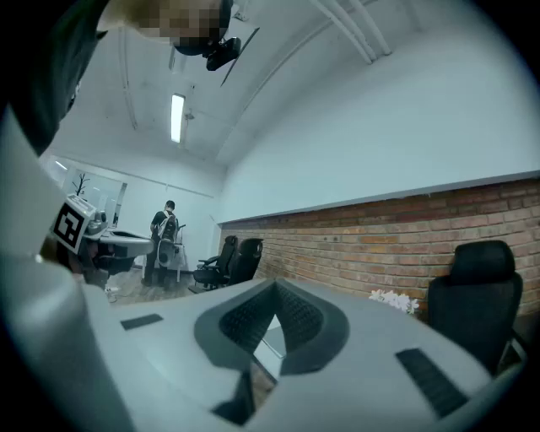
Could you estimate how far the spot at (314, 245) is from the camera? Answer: 98.4 cm from the camera.
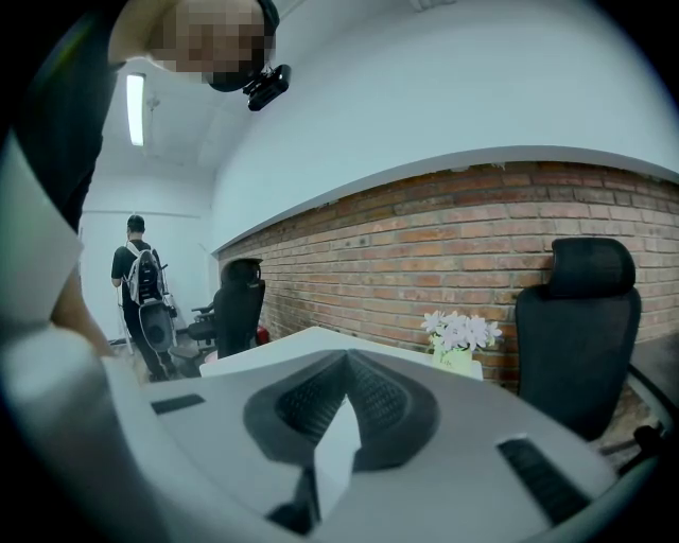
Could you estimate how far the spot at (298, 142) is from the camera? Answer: 79.3 cm from the camera.
